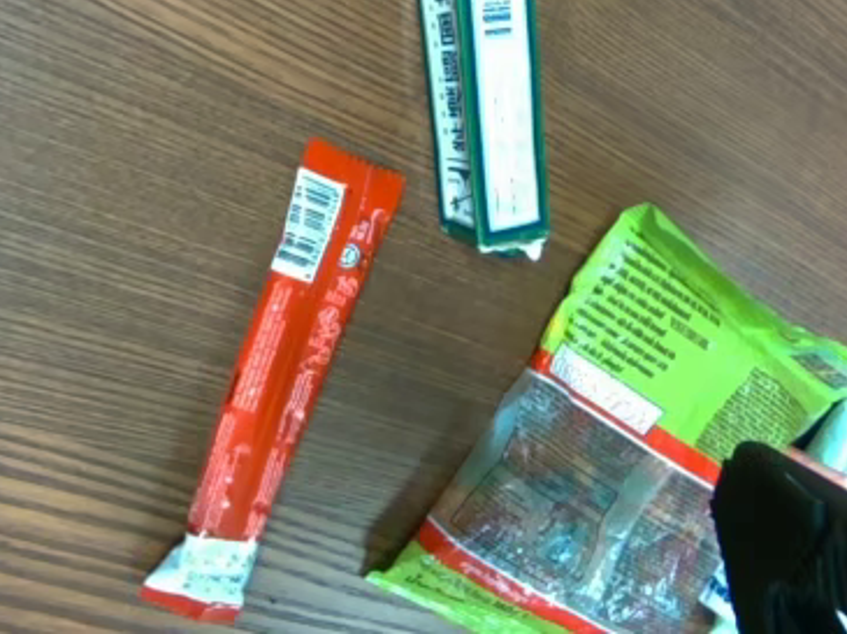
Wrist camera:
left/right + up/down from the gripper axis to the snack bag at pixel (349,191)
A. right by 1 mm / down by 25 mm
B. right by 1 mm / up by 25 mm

A. right by 1 mm / down by 25 mm

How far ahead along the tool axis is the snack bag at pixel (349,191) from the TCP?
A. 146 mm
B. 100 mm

A. 146 mm

